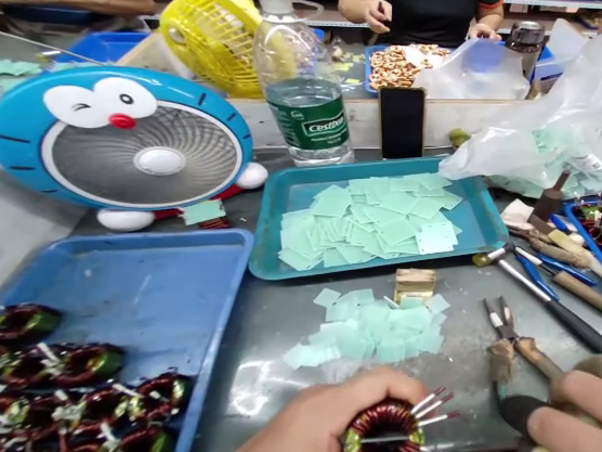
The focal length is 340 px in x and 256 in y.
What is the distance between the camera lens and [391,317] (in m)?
0.41

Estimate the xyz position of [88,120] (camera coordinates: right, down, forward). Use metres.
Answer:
(-0.198, -0.144, 0.454)

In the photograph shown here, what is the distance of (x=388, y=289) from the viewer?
44.5cm

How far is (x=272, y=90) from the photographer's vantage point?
0.49m

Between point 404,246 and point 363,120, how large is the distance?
0.31 metres

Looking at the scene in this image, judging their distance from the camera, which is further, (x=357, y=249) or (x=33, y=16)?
(x=33, y=16)

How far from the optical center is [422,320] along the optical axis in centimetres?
39.9

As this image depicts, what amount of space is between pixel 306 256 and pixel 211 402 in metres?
0.22

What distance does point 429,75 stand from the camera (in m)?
0.57

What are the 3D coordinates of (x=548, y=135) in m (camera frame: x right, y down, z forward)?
(0.385, -0.197, 0.449)

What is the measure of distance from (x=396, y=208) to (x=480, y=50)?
0.38 m

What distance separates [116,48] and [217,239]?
2.972 feet

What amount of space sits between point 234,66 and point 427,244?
1.713ft

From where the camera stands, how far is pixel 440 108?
0.53 metres

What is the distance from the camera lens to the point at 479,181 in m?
0.48

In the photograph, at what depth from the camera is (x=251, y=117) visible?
25.51 inches

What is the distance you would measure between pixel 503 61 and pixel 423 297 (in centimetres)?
51.7

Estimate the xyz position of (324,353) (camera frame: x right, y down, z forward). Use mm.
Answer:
(31, 190, 418)

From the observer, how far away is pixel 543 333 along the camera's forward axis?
355 millimetres
